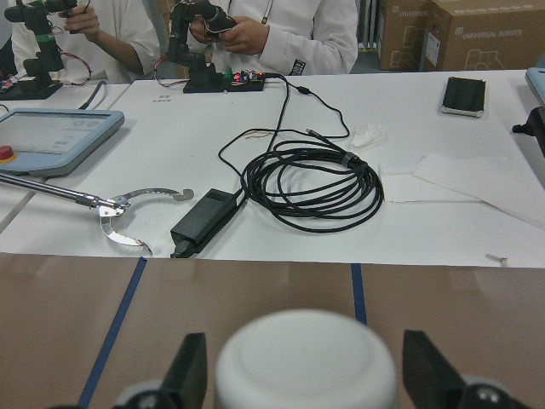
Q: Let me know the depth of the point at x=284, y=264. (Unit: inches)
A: 16.9 in
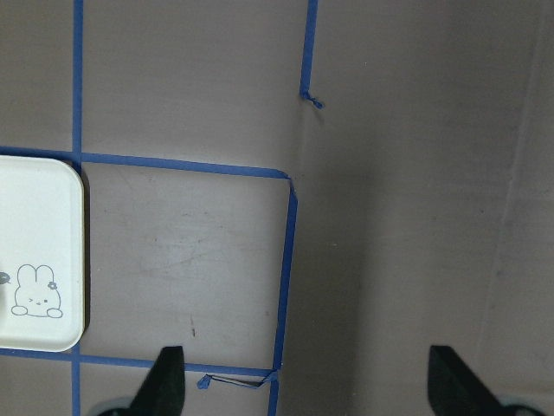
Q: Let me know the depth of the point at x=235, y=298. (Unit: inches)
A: 18.4 in
